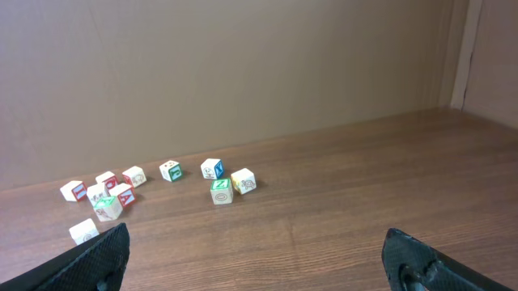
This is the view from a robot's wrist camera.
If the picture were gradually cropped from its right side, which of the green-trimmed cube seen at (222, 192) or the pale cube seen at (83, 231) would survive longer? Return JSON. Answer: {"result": "the pale cube"}
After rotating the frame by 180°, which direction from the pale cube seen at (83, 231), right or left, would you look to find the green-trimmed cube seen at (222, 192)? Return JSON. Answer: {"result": "left"}
